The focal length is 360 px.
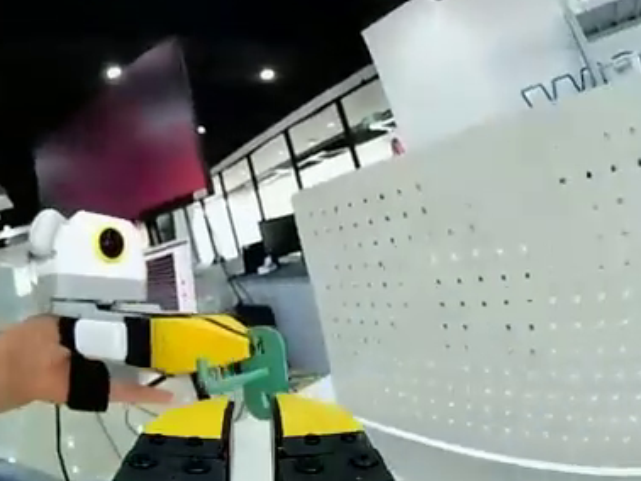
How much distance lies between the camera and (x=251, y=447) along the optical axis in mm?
490

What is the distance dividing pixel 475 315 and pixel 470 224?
0.314ft

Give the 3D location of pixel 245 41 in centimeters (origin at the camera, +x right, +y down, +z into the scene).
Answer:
(-62.5, -182.9, 286.7)

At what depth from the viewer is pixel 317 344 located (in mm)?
2275

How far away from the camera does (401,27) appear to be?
246.2cm

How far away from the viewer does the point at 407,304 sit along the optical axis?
0.414 meters

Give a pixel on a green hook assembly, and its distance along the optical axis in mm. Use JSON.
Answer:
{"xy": [258, 376], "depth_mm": 153}

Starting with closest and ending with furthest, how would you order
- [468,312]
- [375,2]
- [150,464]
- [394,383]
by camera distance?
1. [150,464]
2. [468,312]
3. [394,383]
4. [375,2]

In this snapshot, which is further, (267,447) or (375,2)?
(375,2)

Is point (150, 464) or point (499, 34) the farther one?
point (499, 34)

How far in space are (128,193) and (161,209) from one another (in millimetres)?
99

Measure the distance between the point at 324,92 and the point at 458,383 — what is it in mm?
4204

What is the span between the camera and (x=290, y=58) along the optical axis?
3363 mm

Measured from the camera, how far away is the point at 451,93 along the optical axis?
2.355 meters

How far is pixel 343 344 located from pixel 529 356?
0.914 ft

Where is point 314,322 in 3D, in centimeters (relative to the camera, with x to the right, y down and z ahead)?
(-2.9, 52.7, 226.6)

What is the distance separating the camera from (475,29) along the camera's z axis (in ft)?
7.155

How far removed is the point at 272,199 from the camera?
519.6 centimetres

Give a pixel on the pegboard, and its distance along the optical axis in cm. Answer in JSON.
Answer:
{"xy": [519, 304], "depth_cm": 30.8}
